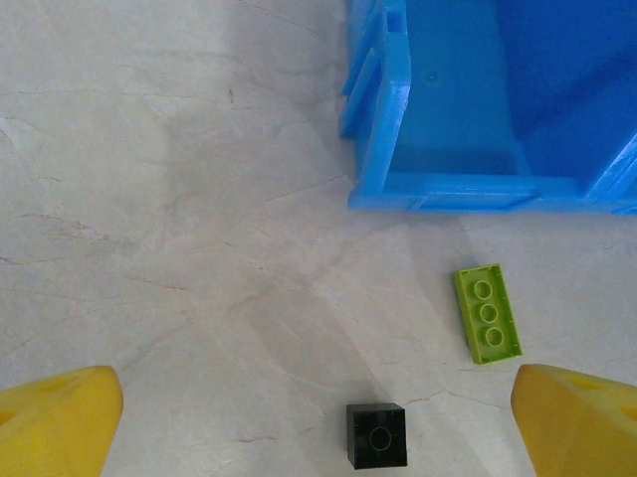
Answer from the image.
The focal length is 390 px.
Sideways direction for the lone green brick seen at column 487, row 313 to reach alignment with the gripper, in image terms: left.
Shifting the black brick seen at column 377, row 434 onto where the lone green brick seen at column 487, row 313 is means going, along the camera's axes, 0.081 m to the right, 0.065 m up and 0.037 m forward.
